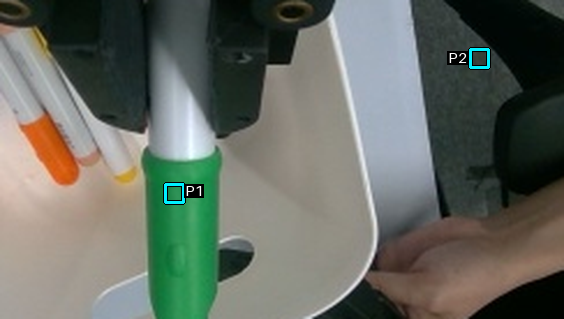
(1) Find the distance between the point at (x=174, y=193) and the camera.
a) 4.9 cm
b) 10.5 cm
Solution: b
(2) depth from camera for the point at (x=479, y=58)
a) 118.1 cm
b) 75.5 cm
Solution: a
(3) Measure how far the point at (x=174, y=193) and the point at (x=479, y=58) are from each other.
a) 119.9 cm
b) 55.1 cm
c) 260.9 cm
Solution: a
